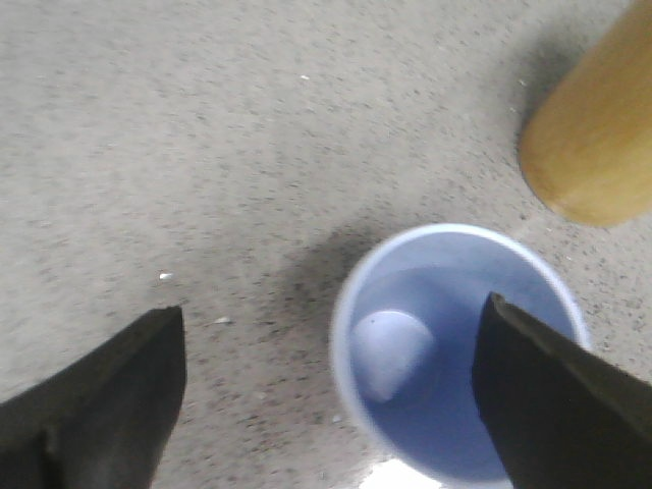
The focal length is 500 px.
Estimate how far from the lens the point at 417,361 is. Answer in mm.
245 mm
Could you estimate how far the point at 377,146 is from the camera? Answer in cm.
28.2 cm
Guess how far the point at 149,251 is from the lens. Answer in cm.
25.5 cm
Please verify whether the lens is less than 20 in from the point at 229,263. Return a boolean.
true
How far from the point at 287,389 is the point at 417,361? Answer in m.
0.064 m
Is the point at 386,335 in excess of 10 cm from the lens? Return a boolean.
true
